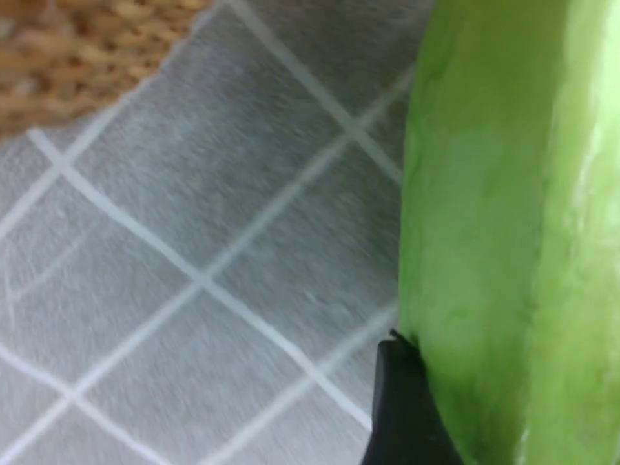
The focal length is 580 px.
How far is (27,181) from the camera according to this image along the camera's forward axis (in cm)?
12.9

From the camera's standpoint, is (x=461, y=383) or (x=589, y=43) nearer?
(x=589, y=43)

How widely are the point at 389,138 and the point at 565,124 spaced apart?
6.0 centimetres

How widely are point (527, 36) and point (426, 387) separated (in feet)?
0.177

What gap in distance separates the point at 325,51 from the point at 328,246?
0.044 meters

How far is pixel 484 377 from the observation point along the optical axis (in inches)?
3.31

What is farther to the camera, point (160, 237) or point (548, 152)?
point (160, 237)

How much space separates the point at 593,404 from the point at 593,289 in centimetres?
1.6

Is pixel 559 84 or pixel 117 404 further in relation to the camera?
pixel 117 404

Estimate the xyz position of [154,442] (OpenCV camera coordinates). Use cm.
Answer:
(-4.2, 5.6, 15.5)

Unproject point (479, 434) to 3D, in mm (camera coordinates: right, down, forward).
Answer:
(23, 28, 81)

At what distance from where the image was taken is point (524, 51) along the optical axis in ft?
0.243

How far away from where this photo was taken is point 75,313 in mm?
141

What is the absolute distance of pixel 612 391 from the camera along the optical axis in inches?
3.09

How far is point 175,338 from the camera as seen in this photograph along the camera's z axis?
0.474ft

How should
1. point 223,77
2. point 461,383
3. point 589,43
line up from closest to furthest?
point 589,43, point 461,383, point 223,77

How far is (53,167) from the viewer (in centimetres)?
12.8

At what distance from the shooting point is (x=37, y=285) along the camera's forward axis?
0.452 feet

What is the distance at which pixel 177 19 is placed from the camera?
0.111 m

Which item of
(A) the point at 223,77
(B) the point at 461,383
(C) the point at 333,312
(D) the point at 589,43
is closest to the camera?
(D) the point at 589,43

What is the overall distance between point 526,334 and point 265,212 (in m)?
0.071

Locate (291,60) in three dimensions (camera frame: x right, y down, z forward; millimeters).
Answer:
(-4, -36, 122)
